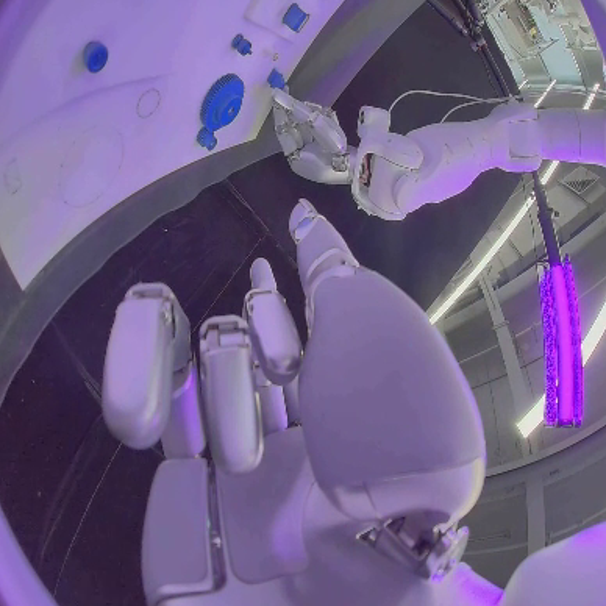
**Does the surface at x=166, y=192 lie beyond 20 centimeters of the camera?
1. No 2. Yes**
2

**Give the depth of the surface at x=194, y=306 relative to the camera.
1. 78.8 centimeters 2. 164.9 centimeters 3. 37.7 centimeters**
1

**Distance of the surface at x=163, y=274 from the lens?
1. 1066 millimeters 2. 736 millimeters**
2

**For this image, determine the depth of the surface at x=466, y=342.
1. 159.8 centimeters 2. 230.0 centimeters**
2

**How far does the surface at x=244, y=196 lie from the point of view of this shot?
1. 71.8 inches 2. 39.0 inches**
2

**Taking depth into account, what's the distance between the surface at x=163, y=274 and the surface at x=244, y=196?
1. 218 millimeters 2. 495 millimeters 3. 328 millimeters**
2

